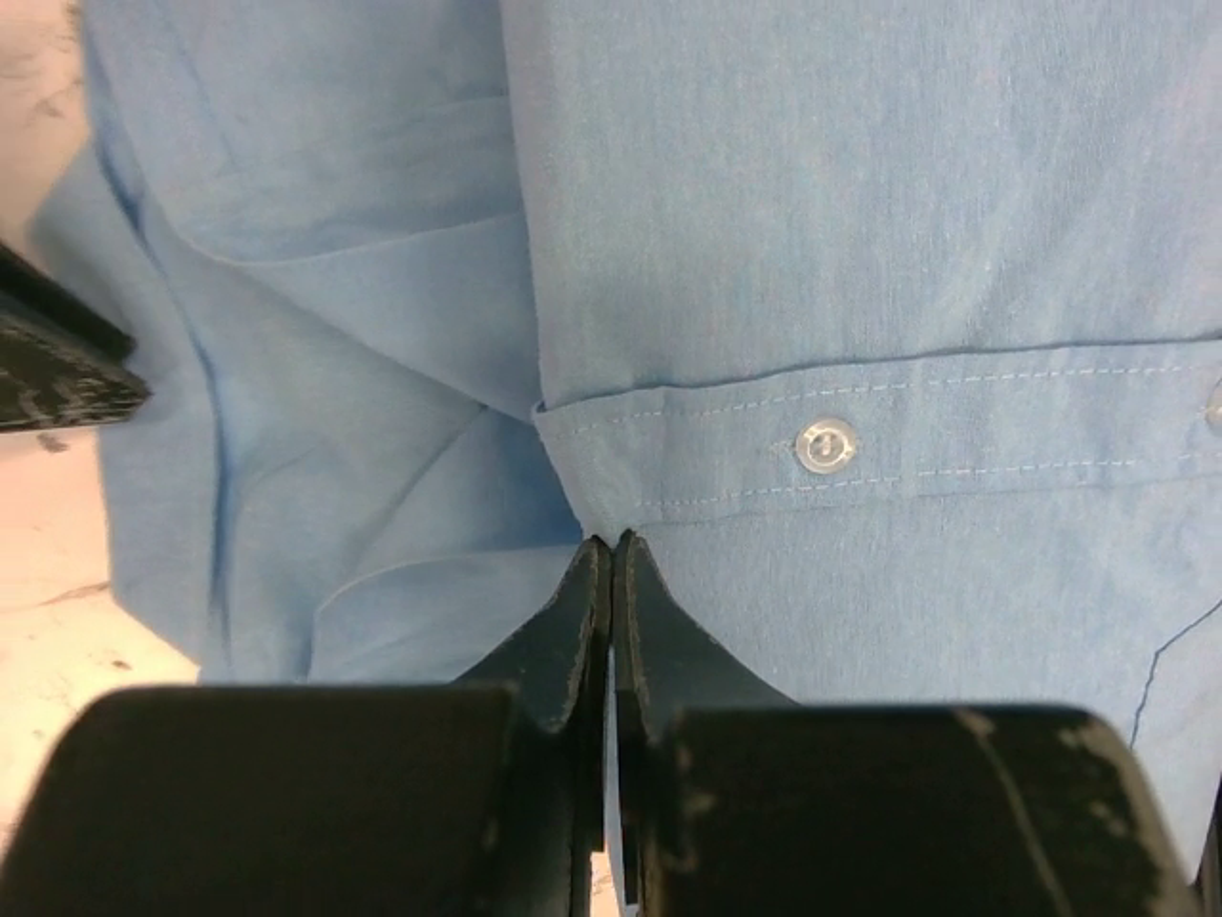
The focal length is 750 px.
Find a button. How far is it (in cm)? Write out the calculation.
Pixel: (829, 440)
Edges: (797, 446), (856, 446)
Span in the image = 856 - 797 = 59 px
Actual span ≈ 1.3 cm
Distance = focal length * actual span / span in the image = 750 * 1.3 / 59 = 16.5 cm
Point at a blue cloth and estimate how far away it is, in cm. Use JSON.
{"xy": [927, 224], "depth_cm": 15.1}
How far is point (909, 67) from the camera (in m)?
0.144
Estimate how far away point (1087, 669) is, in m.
0.181
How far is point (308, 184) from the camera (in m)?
0.203
